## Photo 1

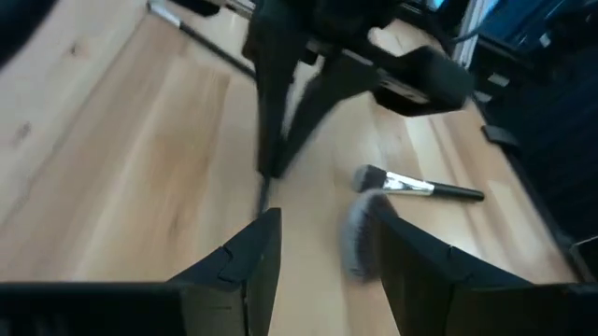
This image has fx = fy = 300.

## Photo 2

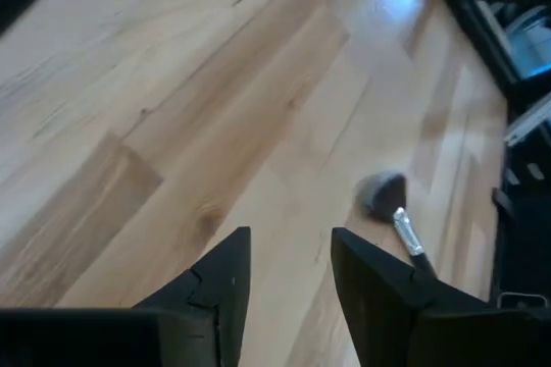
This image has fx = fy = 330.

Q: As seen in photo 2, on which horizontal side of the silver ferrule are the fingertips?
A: left
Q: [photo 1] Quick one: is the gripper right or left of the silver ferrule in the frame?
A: left
